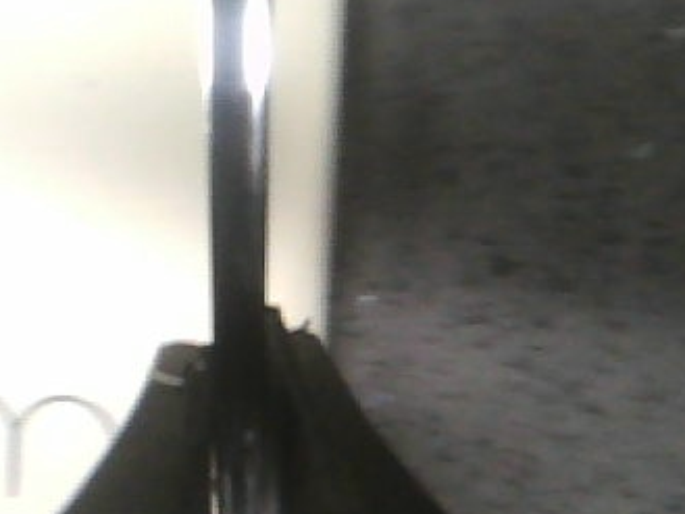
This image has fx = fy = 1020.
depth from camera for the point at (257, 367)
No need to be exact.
About 11 centimetres
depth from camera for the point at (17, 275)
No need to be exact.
About 21 centimetres
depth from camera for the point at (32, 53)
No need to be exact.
About 20 centimetres
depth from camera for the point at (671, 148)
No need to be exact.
About 21 centimetres
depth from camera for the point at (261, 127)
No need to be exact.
About 10 centimetres
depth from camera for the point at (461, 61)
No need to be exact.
About 20 centimetres
